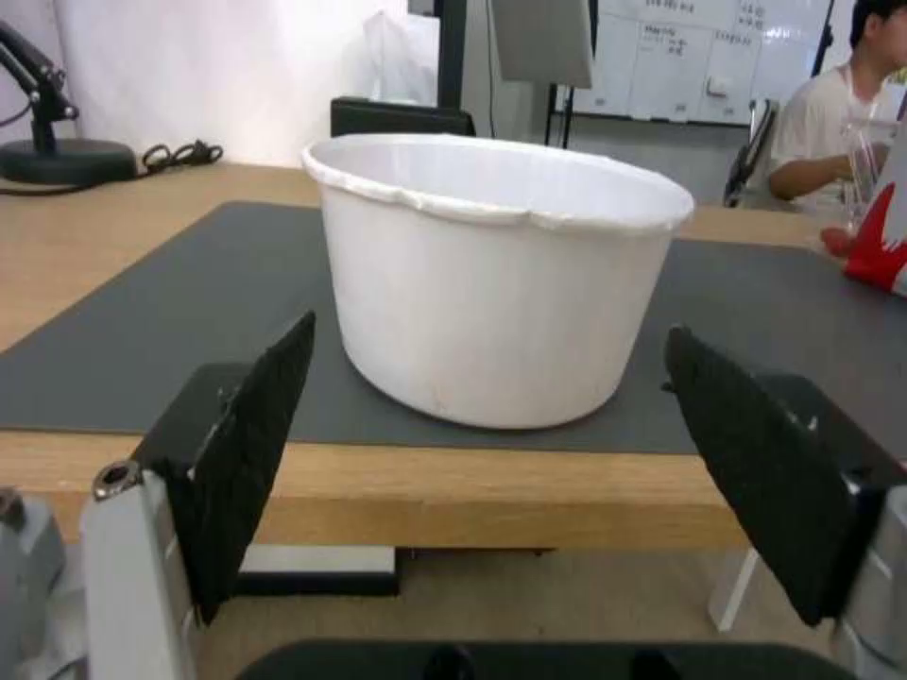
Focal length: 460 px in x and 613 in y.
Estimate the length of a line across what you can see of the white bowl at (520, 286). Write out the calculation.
Actual size: about 17.1 cm
Edge pixels: (330, 267), (649, 299)
Size in the image = sqrt((649 - 330)^2 + (299 - 267)^2) = 321 px
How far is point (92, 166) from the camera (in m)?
0.577
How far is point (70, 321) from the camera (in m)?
0.294
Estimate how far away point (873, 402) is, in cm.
29.5
